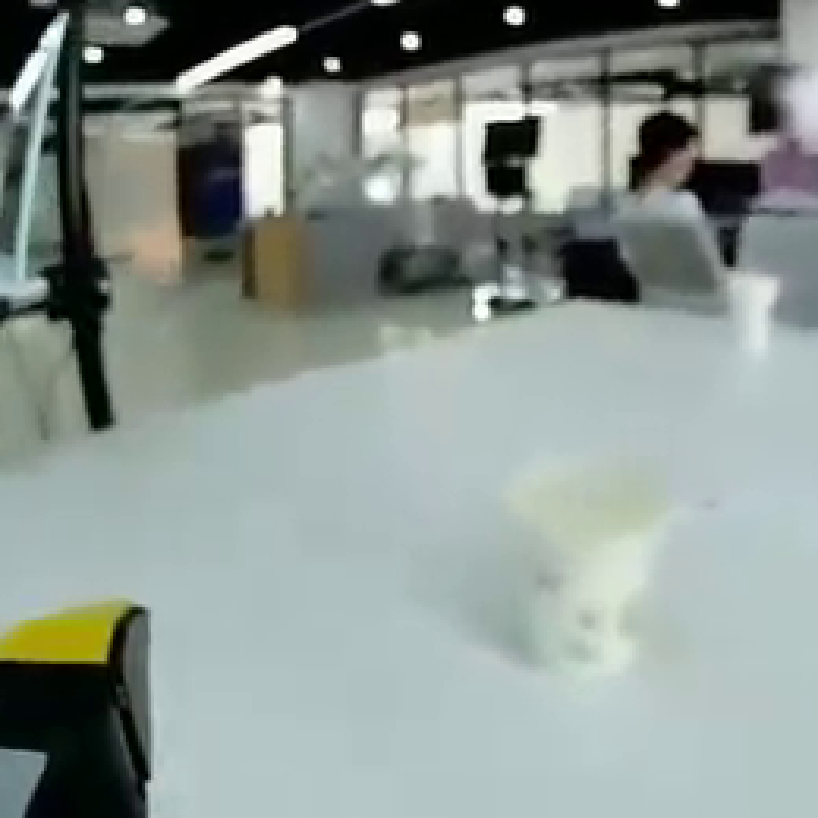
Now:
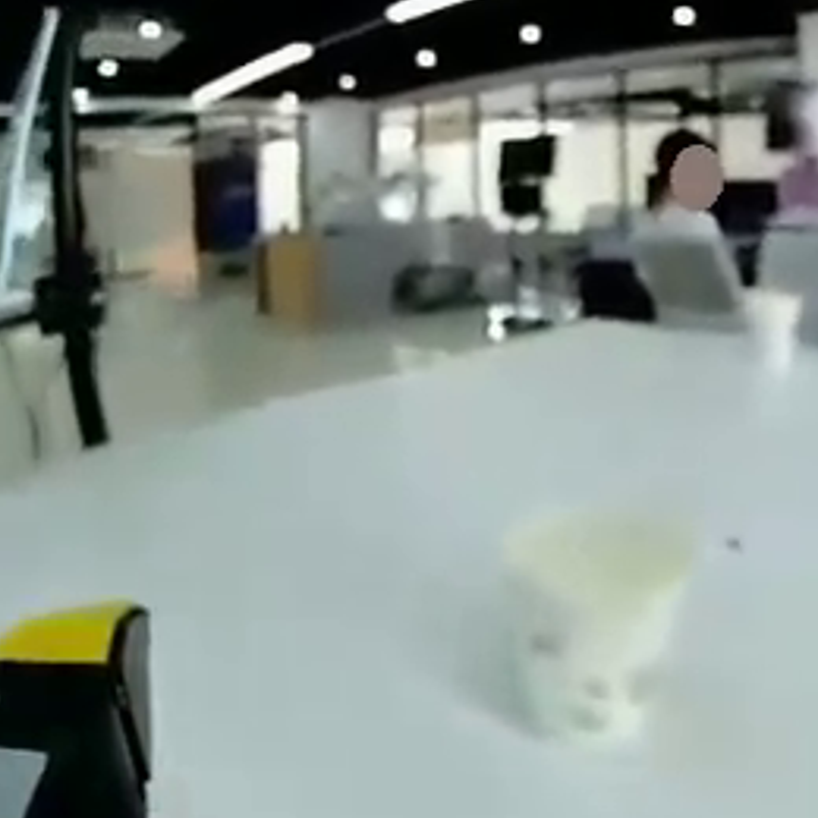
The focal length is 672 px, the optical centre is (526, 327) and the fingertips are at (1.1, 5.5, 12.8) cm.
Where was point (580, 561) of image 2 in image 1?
[576, 511]
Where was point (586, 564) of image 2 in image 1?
[582, 513]
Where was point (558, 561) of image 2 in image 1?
[555, 511]
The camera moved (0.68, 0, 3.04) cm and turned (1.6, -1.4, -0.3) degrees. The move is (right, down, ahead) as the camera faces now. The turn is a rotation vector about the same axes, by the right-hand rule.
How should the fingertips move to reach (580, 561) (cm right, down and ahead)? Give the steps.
Same point in image 1: (576, 511)
Lens distortion: too large to triangulate
Depth by eye ≈ 25.0 cm
Right of the camera ≈ 2.1 cm
Down from the camera ≈ 9.1 cm
Offset = (right, down, depth) - fingertips = (2.1, 9.1, 25.0) - (1.1, 5.5, 12.8) = (1.0, 3.6, 12.2) cm
If I closed now, would that point be between the fingertips? no
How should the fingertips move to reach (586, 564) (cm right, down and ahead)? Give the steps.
Same point in image 1: (582, 513)
Lens distortion: too large to triangulate
Depth by eye ≈ 24.7 cm
Right of the camera ≈ 2.3 cm
Down from the camera ≈ 9.2 cm
Offset = (right, down, depth) - fingertips = (2.3, 9.2, 24.7) - (1.1, 5.5, 12.8) = (1.2, 3.7, 11.9) cm
If I closed now, would that point be between the fingertips? no
